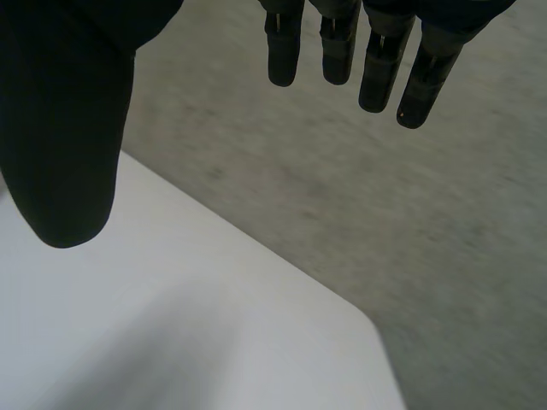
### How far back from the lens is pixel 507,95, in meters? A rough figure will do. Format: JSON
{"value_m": 0.61}

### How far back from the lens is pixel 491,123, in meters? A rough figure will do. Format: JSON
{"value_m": 0.62}

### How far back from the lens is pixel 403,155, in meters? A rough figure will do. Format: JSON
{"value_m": 0.65}

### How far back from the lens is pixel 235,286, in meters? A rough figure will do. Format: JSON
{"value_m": 0.49}

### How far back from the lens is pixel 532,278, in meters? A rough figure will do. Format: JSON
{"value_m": 0.67}

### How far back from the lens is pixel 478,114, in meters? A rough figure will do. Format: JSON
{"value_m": 0.62}

